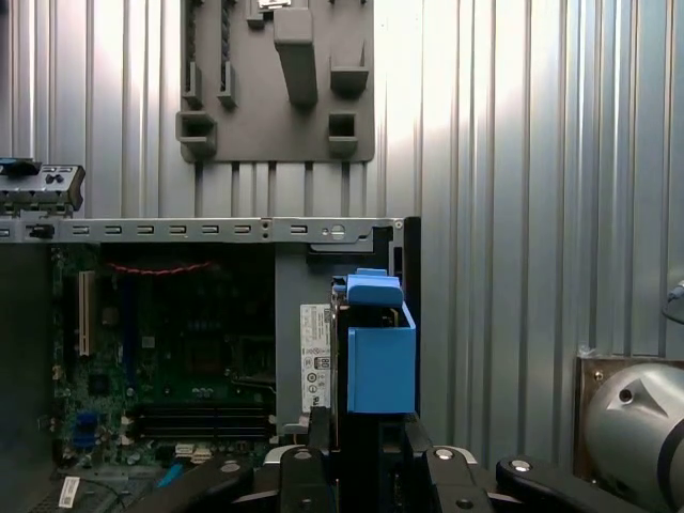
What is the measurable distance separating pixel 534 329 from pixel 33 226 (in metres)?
0.47

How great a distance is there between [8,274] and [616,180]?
2.059ft

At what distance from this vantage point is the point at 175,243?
28.8 centimetres

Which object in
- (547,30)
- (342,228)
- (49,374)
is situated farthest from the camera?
(547,30)

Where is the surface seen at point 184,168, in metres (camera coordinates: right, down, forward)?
(-0.171, -0.102, 0.458)

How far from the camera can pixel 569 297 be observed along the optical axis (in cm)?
46.6

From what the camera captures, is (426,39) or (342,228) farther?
(426,39)

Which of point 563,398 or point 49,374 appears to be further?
point 563,398

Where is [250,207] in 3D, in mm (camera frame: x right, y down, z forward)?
(-99, -59, 459)

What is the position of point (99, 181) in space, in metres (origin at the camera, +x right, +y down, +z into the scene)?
(-0.264, -0.088, 0.456)

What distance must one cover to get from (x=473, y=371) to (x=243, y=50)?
1.405 ft

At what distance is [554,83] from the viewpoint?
46.6 centimetres

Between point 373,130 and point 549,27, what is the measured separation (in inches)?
9.11

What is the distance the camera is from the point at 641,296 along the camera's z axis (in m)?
0.47

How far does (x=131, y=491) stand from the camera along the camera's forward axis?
42.7 centimetres

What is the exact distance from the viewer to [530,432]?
18.36 inches

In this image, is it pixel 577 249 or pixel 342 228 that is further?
pixel 577 249

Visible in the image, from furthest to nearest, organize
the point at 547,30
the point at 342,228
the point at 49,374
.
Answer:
1. the point at 547,30
2. the point at 49,374
3. the point at 342,228

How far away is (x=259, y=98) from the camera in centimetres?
45.1

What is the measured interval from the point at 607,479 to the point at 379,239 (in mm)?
385

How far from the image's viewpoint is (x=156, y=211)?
1.502 ft

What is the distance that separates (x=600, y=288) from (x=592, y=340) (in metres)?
0.06

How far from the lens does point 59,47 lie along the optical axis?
453mm
